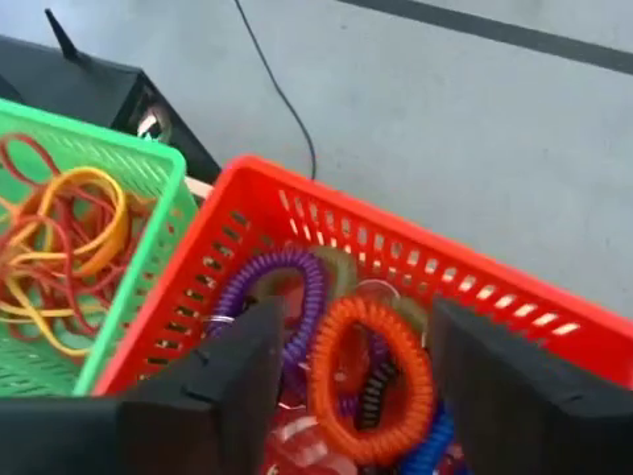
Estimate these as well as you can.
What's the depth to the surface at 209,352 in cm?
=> 7.3 cm
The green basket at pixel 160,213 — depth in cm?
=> 16.2 cm
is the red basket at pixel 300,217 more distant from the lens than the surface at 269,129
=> No
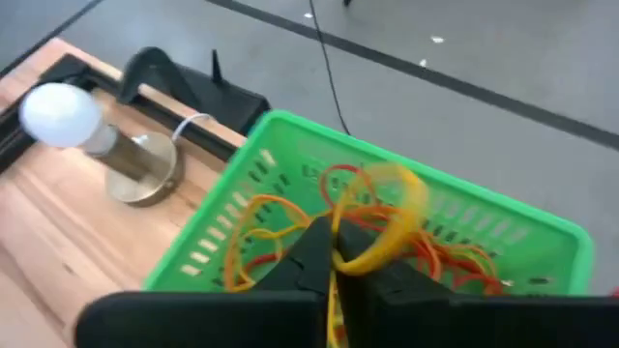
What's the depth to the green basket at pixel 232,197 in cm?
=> 16.0 cm
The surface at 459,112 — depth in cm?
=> 132.2 cm
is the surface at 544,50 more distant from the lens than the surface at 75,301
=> Yes
